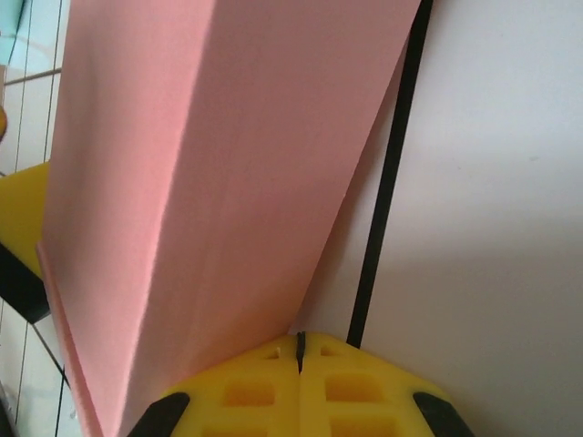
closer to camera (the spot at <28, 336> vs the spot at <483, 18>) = the spot at <483, 18>
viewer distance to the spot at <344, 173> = 73 mm
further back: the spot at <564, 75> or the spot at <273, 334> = the spot at <273, 334>
